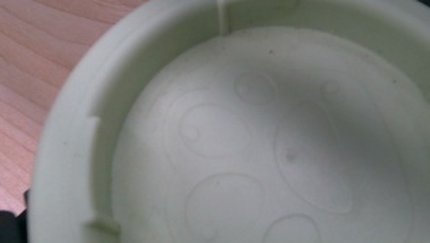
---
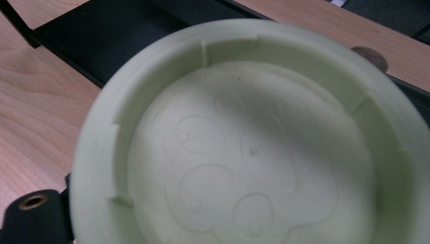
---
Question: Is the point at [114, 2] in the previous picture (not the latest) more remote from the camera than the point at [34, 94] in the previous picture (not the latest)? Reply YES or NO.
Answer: YES

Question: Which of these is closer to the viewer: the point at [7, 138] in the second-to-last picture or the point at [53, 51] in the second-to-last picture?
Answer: The closer one is the point at [7, 138] in the second-to-last picture.

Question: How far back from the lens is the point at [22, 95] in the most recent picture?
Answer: I'd say 21.4 centimetres.

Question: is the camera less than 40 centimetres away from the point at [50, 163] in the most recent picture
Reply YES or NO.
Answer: YES

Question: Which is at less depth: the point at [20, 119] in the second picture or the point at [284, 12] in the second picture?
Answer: The point at [20, 119] in the second picture, I think.

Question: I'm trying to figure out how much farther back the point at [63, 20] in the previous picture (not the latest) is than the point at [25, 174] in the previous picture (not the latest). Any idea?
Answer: Around 3.7 centimetres deeper.

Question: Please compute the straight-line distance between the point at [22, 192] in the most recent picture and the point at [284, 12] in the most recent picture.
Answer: That's roughly 35.6 centimetres.

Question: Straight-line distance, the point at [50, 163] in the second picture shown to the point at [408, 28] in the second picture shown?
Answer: That's roughly 174.7 centimetres.

